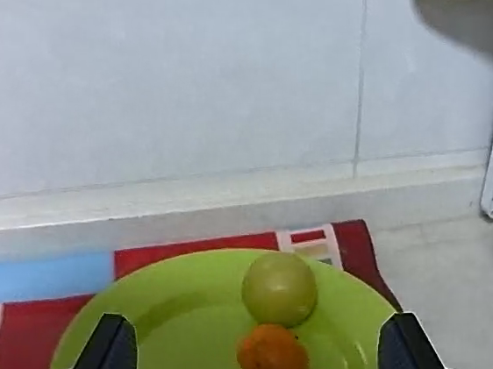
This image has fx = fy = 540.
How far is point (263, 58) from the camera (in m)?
0.384
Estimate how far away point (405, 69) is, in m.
0.409
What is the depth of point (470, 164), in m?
0.465
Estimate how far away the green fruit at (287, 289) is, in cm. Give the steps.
Real size ≈ 4.8 cm
Endpoints: (241, 289), (316, 289)
Size in the image = 316 - 241 = 75 px
Distance = focal length × real size / size in the image = 540 × 4.8 / 75 = 34.6 cm
